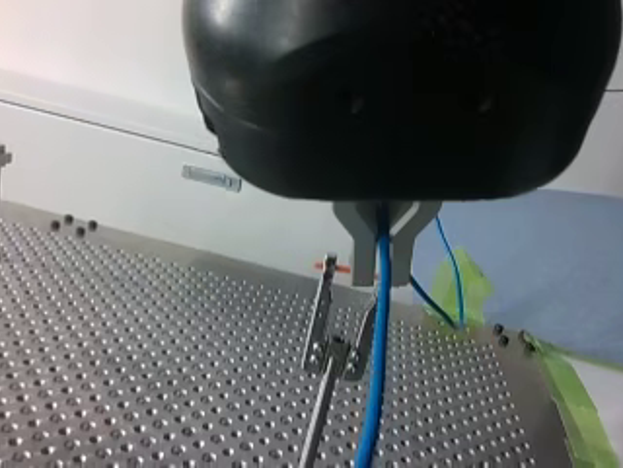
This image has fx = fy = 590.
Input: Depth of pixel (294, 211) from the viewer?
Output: 117.0 centimetres
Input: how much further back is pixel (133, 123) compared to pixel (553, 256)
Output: 24.5 centimetres
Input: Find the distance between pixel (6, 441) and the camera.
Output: 35.4 centimetres
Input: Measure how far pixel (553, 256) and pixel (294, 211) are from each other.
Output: 48.7 centimetres
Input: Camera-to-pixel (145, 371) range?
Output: 45.3 centimetres
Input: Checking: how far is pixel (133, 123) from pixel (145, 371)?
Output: 83.4 centimetres
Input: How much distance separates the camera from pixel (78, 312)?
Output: 51.7 centimetres
